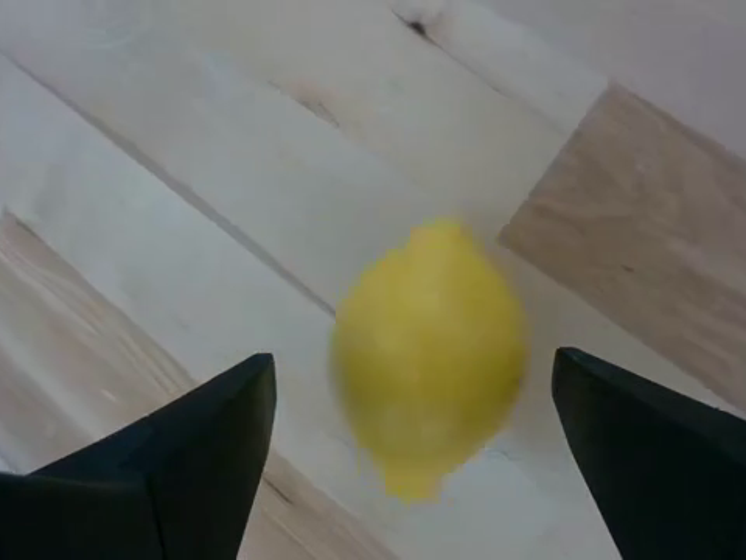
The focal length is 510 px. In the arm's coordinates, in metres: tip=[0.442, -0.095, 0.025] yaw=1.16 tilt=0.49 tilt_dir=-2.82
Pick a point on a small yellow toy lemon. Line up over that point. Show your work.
Small yellow toy lemon: pixel (431, 357)
Spot straight below the gripper: (412, 372)
Offset right in the image ≈ 0.004 m
Offset up in the image ≈ 0.003 m
Image right, in the arm's axes = (cos(yaw), sin(yaw)) = (cos(1.16), sin(1.16)) = (0.399, 0.917)
Image up, in the arm's axes = (-sin(yaw), cos(yaw)) = (-0.917, 0.399)
Move = offset right × image right + offset up × image up = 0.004 × (0.399, 0.917) + 0.003 × (-0.917, 0.399) = (-0.001, 0.005) m
New position = tip + move = (0.442, -0.095) + (-0.001, 0.005) = (0.441, -0.090) m
Distance to move = √((-0.001)² + 0.005²) = 0.005 m
Lined up to begin with (within 0.02 m)? 0.005 < 0.02, so yes
